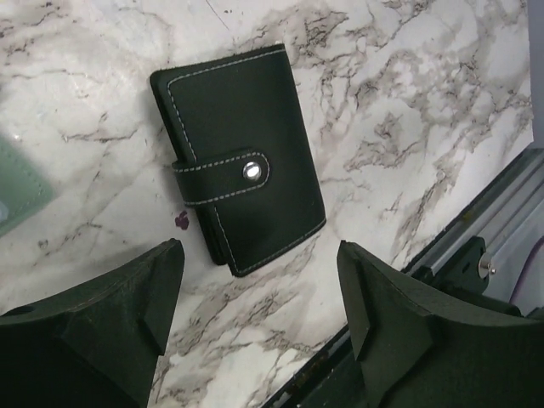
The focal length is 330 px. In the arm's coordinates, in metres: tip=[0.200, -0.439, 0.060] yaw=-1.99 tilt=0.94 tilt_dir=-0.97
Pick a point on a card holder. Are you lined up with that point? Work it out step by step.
Card holder: at (238, 178)
Going straight down, the gripper lands at: (234, 241)
Error right in the picture ≈ -0.001 m
Error up in the picture ≈ 0.031 m
Picture right, in the arm's axes = (cos(yaw), sin(yaw)) = (cos(-1.99), sin(-1.99)) = (-0.407, -0.913)
Picture up, in the arm's axes = (-sin(yaw), cos(yaw)) = (0.913, -0.407)
Move = error right × picture right + error up × picture up = -0.001 × (-0.407, -0.913) + 0.031 × (0.913, -0.407) = (0.029, -0.012) m
New position = tip + move = (0.200, -0.439) + (0.029, -0.012) = (0.229, -0.451) m
Length of the move = √(0.029² + (-0.012)²) = 0.031 m
Lined up (within 0.02 m)? 0.031 ≥ 0.02, so no
